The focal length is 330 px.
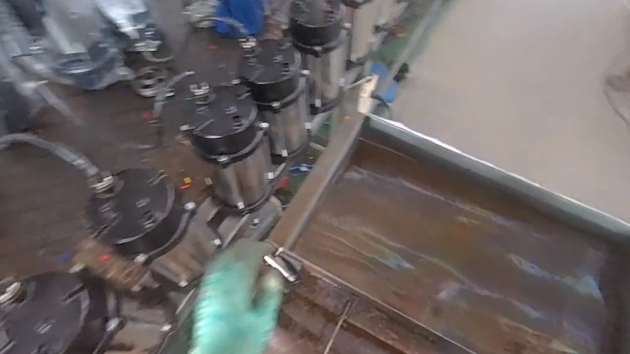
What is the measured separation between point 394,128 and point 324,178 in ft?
0.819

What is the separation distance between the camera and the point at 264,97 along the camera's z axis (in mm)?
605

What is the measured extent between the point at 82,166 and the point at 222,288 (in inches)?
9.40

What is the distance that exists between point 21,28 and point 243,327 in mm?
608

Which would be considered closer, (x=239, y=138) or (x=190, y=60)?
(x=239, y=138)

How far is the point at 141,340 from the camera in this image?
58.0cm

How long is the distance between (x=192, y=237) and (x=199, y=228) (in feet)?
0.071

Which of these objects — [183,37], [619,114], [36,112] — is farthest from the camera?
[619,114]

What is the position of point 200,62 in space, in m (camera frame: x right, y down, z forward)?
(-0.355, -0.355, 1.005)

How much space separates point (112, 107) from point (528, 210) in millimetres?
1209

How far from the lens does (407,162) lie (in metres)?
1.018

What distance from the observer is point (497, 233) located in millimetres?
822

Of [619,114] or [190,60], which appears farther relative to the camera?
[619,114]

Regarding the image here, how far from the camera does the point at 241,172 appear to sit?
647 millimetres

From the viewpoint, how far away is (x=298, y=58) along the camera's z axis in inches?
23.25

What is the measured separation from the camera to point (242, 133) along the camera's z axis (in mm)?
537

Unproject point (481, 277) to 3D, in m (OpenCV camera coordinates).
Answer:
(0.442, 0.267, 0.866)

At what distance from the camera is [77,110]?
95.9 cm

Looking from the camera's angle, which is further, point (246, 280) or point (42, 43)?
point (42, 43)

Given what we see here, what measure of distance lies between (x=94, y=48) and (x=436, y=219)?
0.998 m

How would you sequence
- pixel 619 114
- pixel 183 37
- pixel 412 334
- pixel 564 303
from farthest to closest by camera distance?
pixel 619 114, pixel 183 37, pixel 564 303, pixel 412 334

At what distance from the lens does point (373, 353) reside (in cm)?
70.9

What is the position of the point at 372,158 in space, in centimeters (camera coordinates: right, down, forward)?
(19.1, -6.1, 109.0)
